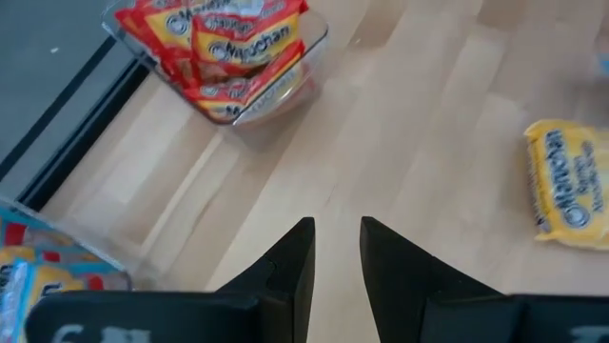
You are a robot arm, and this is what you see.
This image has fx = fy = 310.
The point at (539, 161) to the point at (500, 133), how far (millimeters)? 58 mm.
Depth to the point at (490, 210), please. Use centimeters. 32 cm.
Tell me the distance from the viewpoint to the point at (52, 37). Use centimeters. 162 cm.
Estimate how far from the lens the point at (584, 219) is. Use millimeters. 272 mm.
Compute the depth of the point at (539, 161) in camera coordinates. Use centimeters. 30 cm.
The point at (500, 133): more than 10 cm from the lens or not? Yes.
